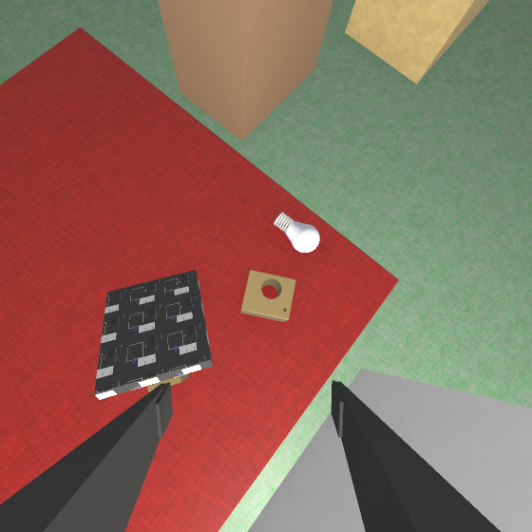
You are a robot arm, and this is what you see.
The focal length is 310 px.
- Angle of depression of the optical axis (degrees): 76
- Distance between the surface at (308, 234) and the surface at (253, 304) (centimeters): 14
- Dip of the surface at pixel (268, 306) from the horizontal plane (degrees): 0
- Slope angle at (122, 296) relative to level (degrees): 34
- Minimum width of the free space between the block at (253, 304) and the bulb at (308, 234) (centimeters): 5
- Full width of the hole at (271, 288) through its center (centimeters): 3
